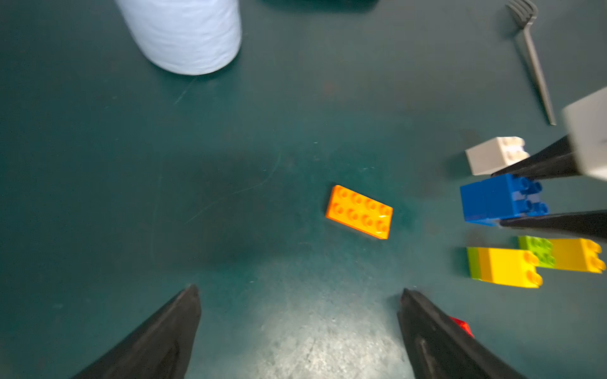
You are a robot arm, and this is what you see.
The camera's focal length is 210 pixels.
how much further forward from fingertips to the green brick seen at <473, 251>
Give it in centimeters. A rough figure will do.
Around 11 centimeters

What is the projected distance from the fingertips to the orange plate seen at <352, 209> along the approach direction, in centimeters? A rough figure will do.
Around 11 centimeters

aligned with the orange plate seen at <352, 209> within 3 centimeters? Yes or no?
No

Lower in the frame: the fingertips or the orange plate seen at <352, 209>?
The fingertips

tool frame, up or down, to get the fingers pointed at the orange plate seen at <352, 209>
Down

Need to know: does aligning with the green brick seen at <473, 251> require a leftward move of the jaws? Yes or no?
No

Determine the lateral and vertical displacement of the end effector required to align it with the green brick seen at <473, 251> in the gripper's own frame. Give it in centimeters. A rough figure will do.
Right: 18 centimeters; down: 7 centimeters

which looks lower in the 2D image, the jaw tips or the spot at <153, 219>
The jaw tips

